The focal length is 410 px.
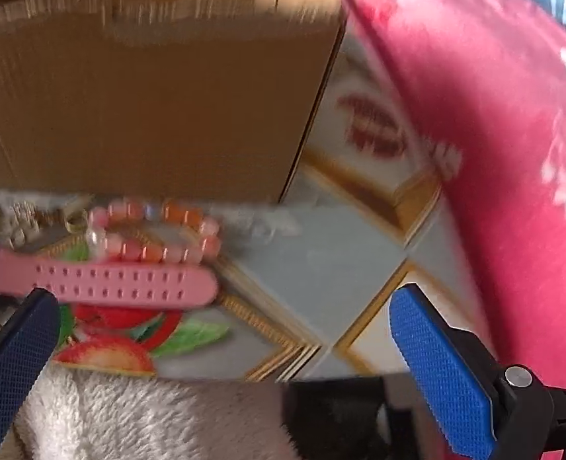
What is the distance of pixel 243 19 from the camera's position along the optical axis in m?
0.12

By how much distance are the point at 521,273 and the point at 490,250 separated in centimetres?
3.1

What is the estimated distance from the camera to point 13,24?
0.336 feet

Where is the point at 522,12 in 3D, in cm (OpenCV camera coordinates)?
(35.4, -28.7, 44.2)

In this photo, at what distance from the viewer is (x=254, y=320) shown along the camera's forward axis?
174 millimetres

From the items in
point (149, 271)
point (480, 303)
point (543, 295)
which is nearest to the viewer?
point (149, 271)

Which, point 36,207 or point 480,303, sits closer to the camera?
point 36,207

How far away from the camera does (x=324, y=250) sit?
20.2cm

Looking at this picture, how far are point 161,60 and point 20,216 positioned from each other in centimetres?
11.3

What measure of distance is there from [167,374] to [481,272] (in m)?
0.22

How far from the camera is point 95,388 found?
14.7 centimetres

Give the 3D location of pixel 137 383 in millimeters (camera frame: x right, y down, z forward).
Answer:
(-57, 64, 151)

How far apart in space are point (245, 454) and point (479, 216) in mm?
222

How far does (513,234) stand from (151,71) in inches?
9.64

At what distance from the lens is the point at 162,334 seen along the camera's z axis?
0.16 m

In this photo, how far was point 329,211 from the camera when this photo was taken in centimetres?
21.6

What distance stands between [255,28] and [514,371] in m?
0.12

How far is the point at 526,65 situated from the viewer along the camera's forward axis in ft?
1.02

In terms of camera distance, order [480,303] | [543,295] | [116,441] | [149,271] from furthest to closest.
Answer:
[480,303] > [543,295] > [149,271] > [116,441]

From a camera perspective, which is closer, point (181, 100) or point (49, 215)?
point (181, 100)

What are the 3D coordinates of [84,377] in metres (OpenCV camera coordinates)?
(-0.079, 0.064, 0.146)

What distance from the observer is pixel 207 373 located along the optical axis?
6.19 inches

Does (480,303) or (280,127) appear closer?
(280,127)
